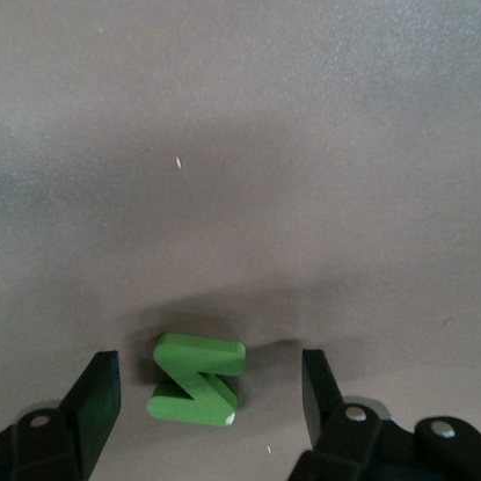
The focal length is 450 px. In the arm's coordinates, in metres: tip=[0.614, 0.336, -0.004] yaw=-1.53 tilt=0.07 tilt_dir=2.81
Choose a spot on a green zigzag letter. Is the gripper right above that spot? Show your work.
Green zigzag letter: at (195, 380)
Spot straight below the gripper: (209, 367)
Offset right in the image ≈ -0.004 m
Offset up in the image ≈ -0.001 m
Image right, in the arm's axes = (cos(yaw), sin(yaw)) = (cos(-1.53), sin(-1.53)) = (0.041, -0.999)
Image up, in the arm's axes = (-sin(yaw), cos(yaw)) = (0.999, 0.041)
Move = offset right × image right + offset up × image up = -0.004 × (0.041, -0.999) + (-0.001) × (0.999, 0.041) = (-0.001, 0.004) m
Goal = tip + move = (0.614, 0.336) + (-0.001, 0.004) = (0.613, 0.340) m
Distance to move = √((-0.001)² + 0.004²) = 0.004 m
Lined up (within 0.02 m)? 0.004 < 0.02, so yes
